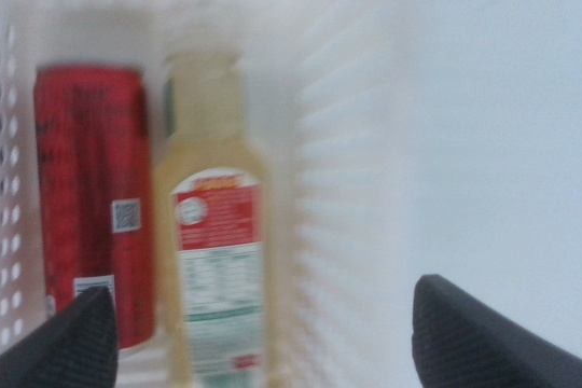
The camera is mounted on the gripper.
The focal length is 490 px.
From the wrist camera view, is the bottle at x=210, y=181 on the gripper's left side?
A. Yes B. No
A.
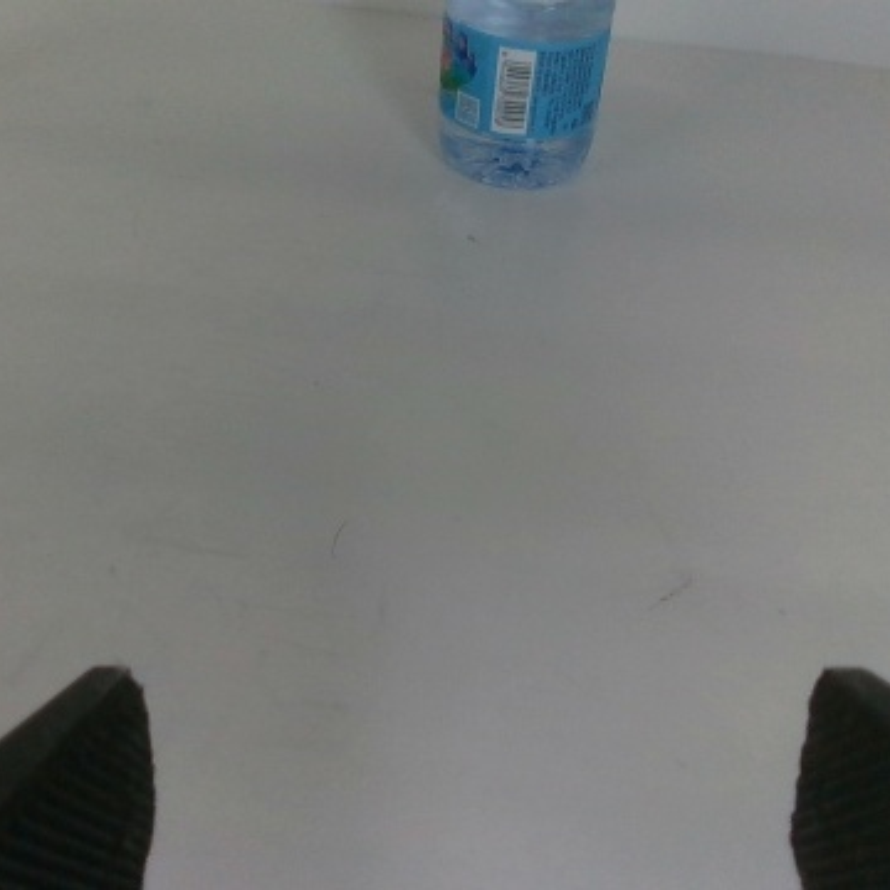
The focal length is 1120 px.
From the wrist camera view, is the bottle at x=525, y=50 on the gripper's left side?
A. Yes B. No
B.
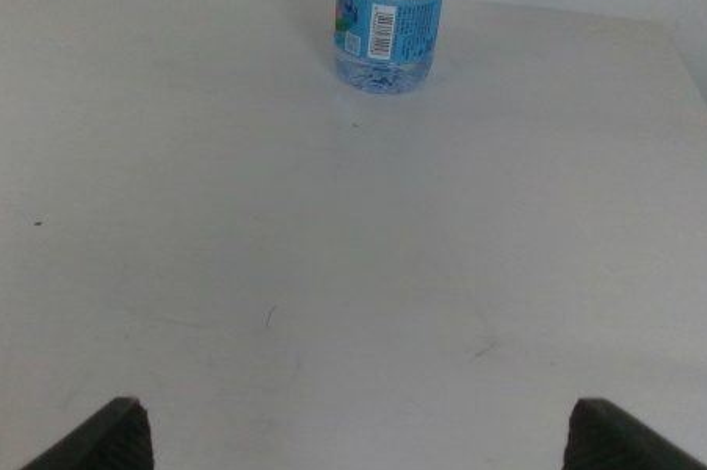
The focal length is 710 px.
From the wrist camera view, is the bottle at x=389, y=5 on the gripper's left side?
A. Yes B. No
B.
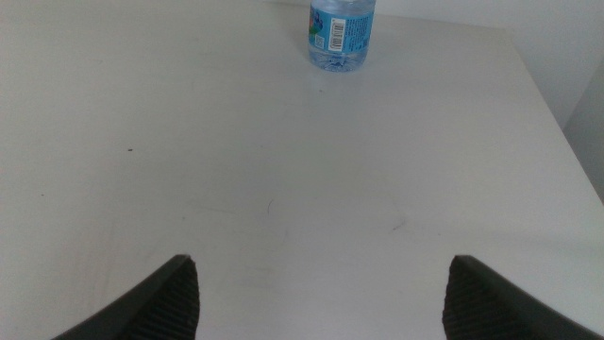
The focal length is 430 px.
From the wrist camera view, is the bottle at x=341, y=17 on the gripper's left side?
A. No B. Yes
A.
